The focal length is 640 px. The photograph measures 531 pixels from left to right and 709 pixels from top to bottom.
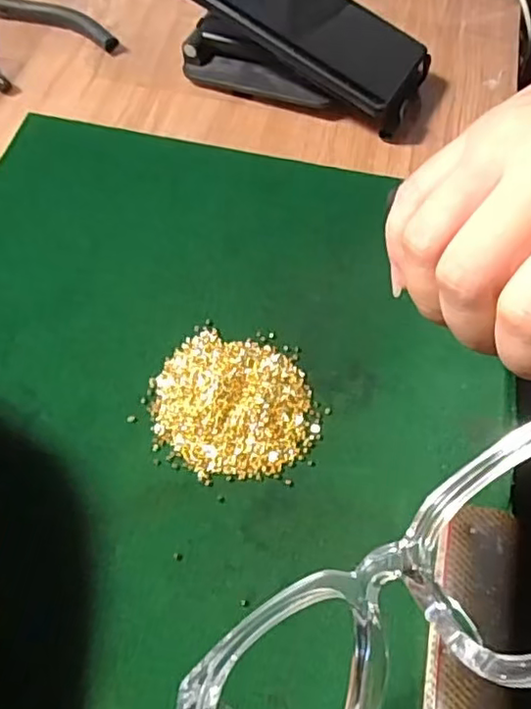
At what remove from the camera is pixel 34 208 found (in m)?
0.377

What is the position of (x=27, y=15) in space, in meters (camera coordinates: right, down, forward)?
(-0.166, -0.239, 0.469)

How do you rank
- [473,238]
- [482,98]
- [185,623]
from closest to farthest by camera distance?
1. [473,238]
2. [185,623]
3. [482,98]

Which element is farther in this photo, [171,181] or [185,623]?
[171,181]

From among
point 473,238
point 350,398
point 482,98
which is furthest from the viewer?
point 482,98

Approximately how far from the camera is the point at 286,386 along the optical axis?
0.311 meters

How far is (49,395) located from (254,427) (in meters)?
0.103

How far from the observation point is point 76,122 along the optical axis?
1.363ft

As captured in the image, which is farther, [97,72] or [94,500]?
[97,72]

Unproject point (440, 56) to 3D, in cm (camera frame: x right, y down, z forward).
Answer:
(12.5, -21.2, 44.5)

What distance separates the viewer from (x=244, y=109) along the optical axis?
424 millimetres

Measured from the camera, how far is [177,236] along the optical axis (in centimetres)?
36.7

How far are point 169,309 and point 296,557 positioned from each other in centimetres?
14.4

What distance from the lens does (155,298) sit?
0.346 metres

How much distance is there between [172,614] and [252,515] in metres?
0.051

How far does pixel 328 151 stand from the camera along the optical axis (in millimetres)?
401

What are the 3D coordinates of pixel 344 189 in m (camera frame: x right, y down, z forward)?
(0.048, -0.098, 0.379)

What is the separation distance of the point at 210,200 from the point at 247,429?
151 millimetres

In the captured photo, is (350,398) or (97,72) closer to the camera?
(350,398)

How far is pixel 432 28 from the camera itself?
1.512ft

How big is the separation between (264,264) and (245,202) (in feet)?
0.156

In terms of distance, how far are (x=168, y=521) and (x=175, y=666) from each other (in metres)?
0.058

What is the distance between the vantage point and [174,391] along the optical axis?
12.28 inches
